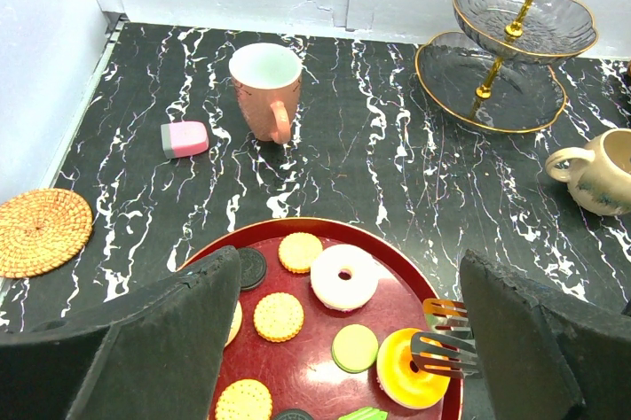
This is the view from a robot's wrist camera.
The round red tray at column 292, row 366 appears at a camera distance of 363 mm.
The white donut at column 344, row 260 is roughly 67 mm across.
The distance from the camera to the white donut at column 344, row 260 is 399 mm.
